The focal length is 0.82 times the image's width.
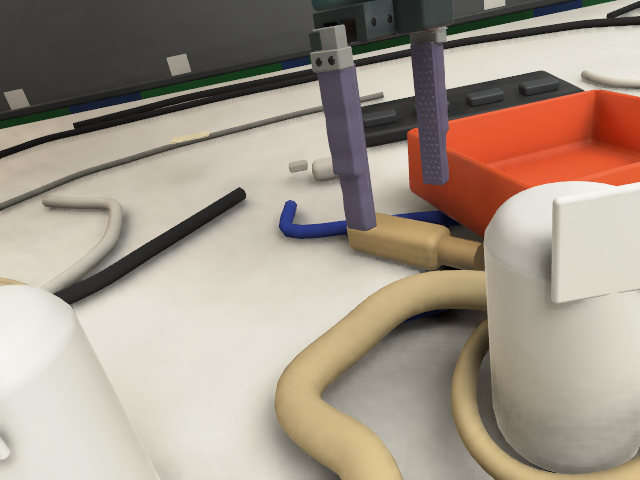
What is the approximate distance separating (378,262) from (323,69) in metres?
0.193

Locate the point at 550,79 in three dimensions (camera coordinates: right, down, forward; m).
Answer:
(0.297, -0.207, 0.683)

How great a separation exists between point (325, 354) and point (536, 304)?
0.136m

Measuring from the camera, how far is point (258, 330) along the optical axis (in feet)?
1.290

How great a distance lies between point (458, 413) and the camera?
24.5cm

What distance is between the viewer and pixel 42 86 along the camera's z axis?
56.38 inches

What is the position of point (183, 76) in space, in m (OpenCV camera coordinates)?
(-0.367, -0.440, 1.424)

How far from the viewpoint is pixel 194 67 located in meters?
1.419

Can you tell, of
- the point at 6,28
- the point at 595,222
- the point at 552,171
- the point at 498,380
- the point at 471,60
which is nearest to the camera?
the point at 595,222

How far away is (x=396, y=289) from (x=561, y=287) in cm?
15.0

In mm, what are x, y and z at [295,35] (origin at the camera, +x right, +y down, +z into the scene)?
(-64, -536, 1387)

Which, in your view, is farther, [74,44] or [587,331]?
[74,44]

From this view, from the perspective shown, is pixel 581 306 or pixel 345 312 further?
pixel 345 312

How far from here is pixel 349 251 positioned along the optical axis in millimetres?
469

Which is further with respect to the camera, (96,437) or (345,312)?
(345,312)

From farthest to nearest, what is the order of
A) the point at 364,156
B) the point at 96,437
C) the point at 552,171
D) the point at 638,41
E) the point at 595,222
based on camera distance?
the point at 638,41 > the point at 552,171 > the point at 364,156 > the point at 96,437 > the point at 595,222

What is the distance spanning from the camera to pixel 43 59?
1399 mm

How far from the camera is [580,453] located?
233 mm

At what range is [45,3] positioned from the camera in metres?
1.336

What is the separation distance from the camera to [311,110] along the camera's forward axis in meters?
0.893

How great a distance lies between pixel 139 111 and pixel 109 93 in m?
0.333

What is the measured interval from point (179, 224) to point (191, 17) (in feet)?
3.265

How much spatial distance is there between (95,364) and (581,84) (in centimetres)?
76.4
